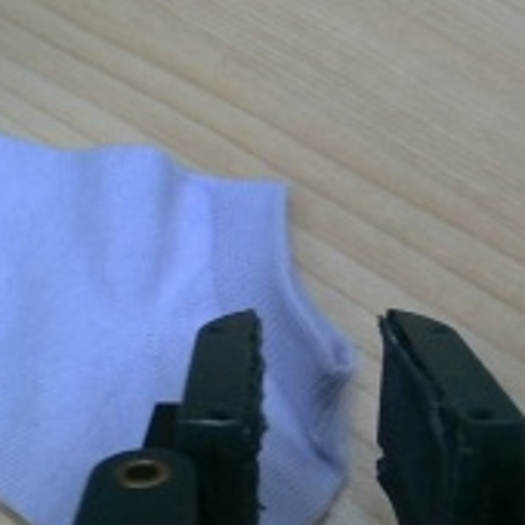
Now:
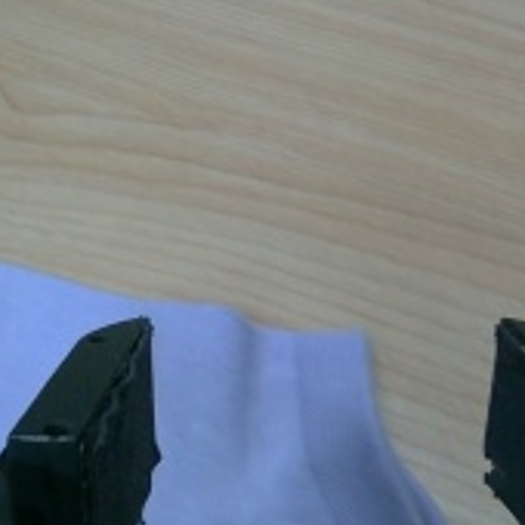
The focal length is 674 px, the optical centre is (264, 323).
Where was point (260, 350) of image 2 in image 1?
moved
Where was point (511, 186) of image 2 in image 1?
out of view
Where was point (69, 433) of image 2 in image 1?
on the gripper
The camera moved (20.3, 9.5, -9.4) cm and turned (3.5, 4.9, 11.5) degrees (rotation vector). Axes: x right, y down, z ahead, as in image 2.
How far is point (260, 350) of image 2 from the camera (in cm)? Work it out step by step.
Same point in image 1: it moved, so can't triangulate
Estimated depth: about 15.9 cm
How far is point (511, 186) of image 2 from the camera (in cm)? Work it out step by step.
Same point in image 1: out of view, so can't triangulate
Estimated depth: about 18.6 cm
